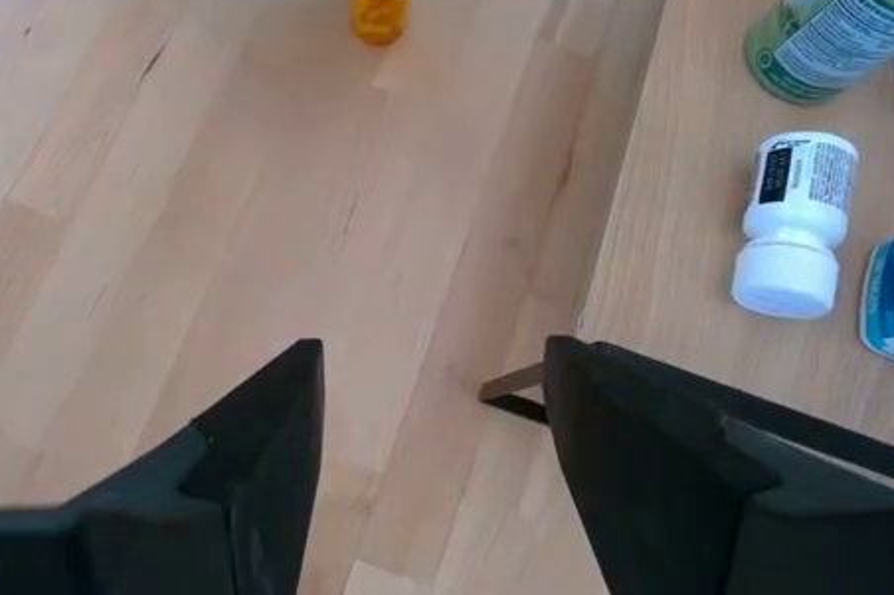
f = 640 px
### Which direction, right or left, do you sweep the cap at (x=786, y=269) to get it closer to the gripper, as the camera sees it?
Left.

### When packing items in order from the camera's right side to its left side, would the gripper be packed after the cap at (x=786, y=269)?
Yes.

### In a vertically flipped version of this photo, is the small white bottle at (x=807, y=159) on the left or right?
Right.

### In the camera view, is neither 'the gripper is left of the small white bottle at (x=807, y=159)' nor 'the small white bottle at (x=807, y=159) is right of the gripper' false?
Yes.

